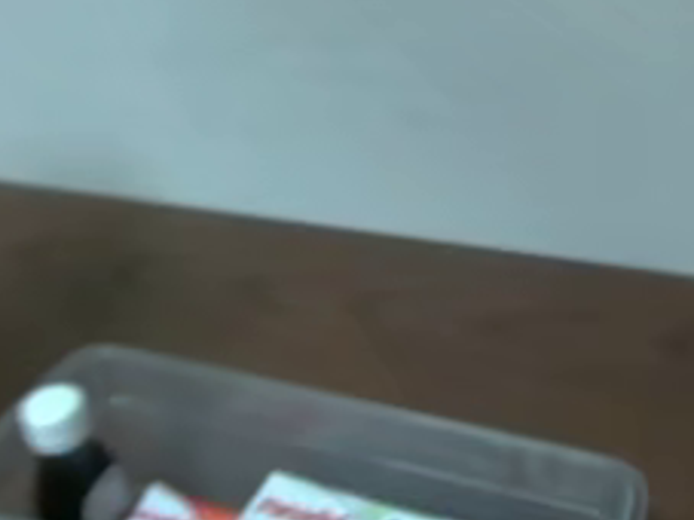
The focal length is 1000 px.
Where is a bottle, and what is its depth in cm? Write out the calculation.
Position in the image: (81, 481)
Opposite edges: (36, 469), (108, 455)
Size in pixels = √((108 − 36)² + (469 − 455)²) = 73 px
Real size ≈ 3.5 cm
Distance from the camera = focal length × real size ÷ size in pixels = 1000 × 3.5 ÷ 73 = 47.9 cm
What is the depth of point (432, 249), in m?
0.828
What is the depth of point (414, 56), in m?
0.755
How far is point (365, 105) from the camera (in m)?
0.787
